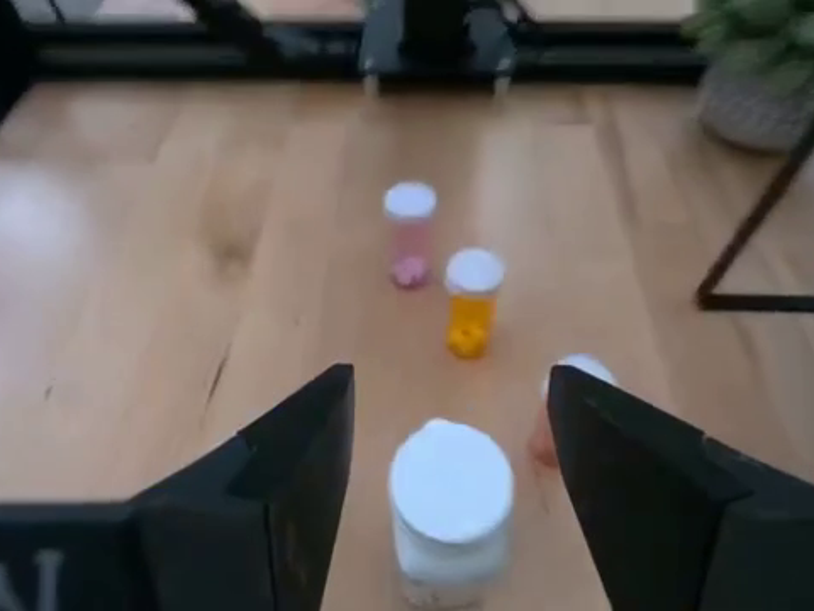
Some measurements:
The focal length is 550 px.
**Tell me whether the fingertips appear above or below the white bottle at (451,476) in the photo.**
above

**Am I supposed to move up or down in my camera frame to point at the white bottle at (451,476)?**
down

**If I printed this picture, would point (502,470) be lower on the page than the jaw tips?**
yes

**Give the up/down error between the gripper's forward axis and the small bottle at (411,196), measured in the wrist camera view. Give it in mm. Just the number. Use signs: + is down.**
-8

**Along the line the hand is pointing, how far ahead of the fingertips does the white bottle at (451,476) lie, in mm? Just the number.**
47

